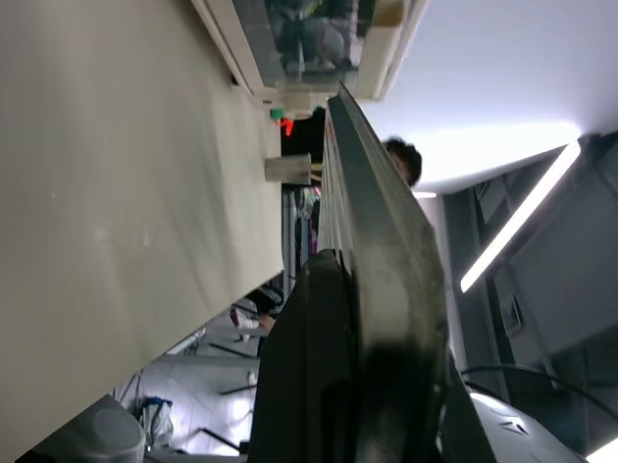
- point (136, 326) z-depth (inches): 9
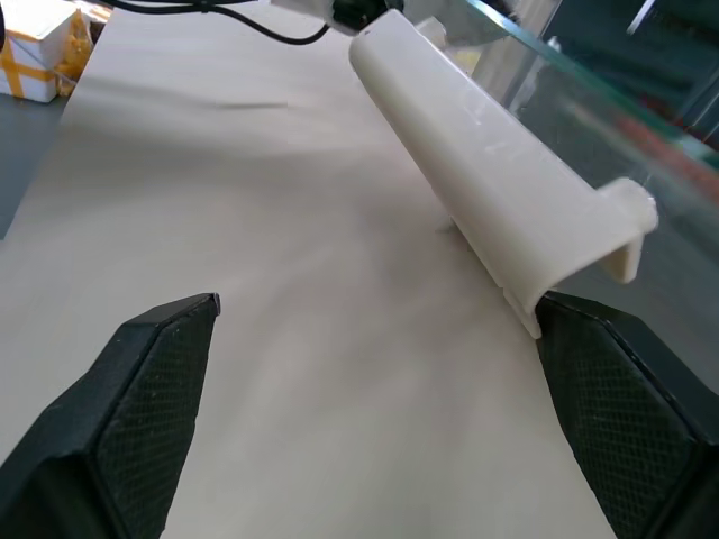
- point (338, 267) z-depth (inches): 10
